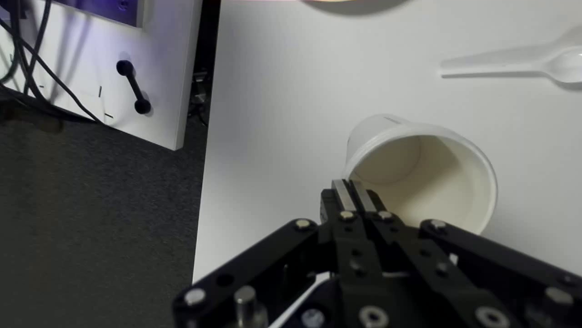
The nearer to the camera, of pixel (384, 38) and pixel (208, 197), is pixel (384, 38).
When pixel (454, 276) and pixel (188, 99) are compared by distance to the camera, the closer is pixel (454, 276).
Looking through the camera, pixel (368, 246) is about 9.9 cm away.
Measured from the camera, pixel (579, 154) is 37.4 cm away.
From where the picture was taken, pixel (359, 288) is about 8.0 cm away.
